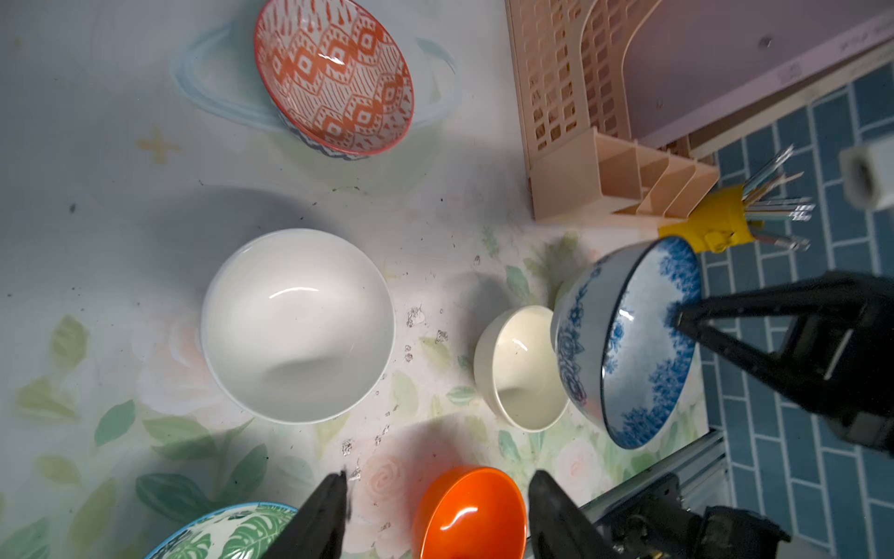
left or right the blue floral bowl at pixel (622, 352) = right
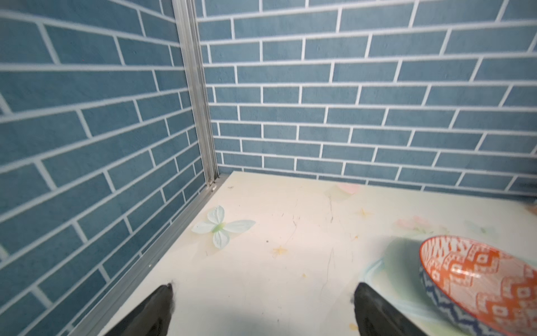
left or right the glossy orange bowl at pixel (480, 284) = right
